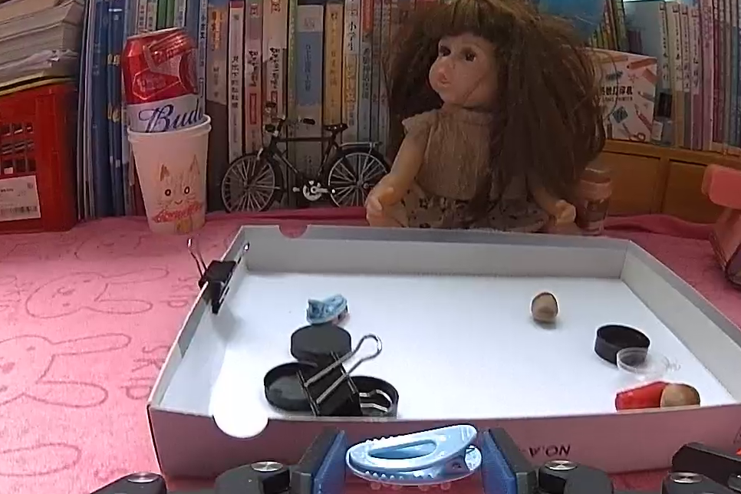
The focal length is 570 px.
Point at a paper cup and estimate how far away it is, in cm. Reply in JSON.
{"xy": [172, 160], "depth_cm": 44.5}
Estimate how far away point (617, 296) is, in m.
0.41
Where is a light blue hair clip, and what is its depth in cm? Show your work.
Location: (436, 455)
Endpoints: (409, 434), (418, 485)
Span in pixels = √((418 - 409)² + (485 - 434)²) = 52 px
Physical span ≈ 1.3 cm
Depth = focal length × physical span / span in pixels = 570 × 1.3 / 52 = 14.2 cm
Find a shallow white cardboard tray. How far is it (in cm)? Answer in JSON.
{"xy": [444, 299], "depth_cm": 38.4}
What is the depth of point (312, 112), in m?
0.55
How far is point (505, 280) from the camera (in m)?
0.42
